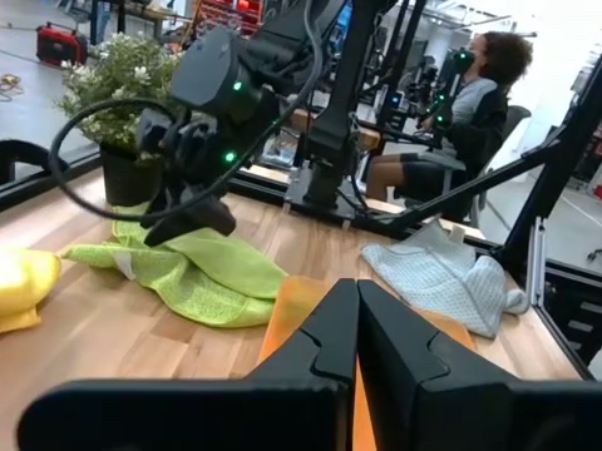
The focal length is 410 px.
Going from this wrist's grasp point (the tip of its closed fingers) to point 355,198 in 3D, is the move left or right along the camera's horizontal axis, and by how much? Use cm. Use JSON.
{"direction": "right", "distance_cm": 8.3}

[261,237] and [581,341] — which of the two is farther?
[581,341]

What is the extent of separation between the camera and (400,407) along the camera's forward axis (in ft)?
0.214

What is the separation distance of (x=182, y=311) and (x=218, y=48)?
0.255 meters

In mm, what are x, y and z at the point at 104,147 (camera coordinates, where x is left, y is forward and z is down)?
(253, 540, -102)

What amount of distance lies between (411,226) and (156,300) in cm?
45.8

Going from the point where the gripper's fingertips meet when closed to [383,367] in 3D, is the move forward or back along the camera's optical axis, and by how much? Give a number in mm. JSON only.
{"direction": "back", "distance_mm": 33}

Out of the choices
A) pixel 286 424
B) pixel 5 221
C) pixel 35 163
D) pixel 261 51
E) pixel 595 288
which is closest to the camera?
pixel 286 424

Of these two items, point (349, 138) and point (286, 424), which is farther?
point (349, 138)

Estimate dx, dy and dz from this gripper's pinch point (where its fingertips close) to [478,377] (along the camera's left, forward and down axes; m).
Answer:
(-0.009, -0.052, 0.002)

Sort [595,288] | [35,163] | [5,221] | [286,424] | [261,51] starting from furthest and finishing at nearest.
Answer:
[595,288] → [35,163] → [5,221] → [261,51] → [286,424]

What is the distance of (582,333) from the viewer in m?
0.726

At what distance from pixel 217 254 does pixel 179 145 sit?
13.2 centimetres

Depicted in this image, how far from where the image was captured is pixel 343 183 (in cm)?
72.4

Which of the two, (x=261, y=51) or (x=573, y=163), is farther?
(x=573, y=163)

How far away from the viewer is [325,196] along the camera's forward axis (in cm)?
70.9

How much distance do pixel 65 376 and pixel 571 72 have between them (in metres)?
4.052

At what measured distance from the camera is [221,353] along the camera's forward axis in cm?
37.3

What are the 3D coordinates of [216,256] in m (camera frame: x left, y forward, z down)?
(0.098, 0.479, 0.036)

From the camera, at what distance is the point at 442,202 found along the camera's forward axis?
68.1 centimetres

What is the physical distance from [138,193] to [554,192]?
0.650 m

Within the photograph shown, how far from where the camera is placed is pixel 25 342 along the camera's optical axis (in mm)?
335

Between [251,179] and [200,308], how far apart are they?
37.4 cm

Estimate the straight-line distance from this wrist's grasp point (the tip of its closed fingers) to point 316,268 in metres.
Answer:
0.443

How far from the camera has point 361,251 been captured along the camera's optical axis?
0.606 meters

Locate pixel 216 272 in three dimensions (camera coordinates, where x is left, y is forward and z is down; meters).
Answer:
(0.094, 0.464, 0.053)

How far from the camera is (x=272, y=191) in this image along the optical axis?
728mm
